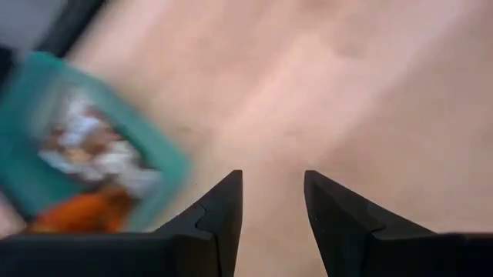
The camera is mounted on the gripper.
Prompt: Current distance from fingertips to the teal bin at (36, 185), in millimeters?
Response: roughly 284 mm

